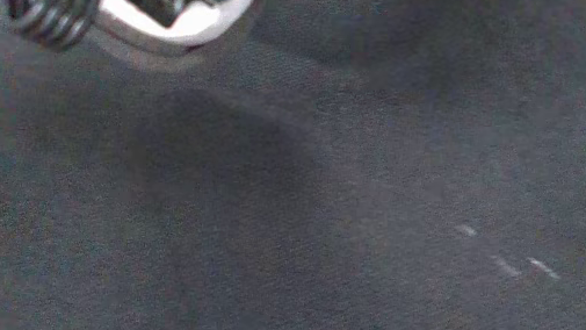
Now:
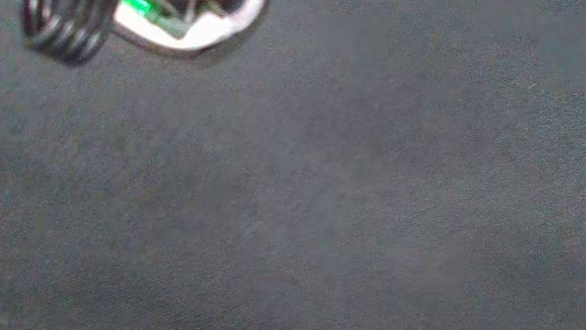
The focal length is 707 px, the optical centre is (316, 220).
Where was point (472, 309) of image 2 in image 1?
out of view
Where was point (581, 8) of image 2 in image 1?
out of view
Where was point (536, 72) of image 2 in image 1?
out of view
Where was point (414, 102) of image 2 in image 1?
out of view
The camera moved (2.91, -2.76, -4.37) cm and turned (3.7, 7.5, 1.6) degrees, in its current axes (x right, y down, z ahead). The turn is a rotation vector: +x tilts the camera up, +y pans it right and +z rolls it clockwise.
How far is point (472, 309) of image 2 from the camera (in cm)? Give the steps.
Match in image 1: out of view, so can't triangulate
Estimated depth ≈ 20.0 cm
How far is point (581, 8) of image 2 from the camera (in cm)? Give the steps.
Match in image 1: out of view, so can't triangulate
Estimated depth ≈ 26.4 cm
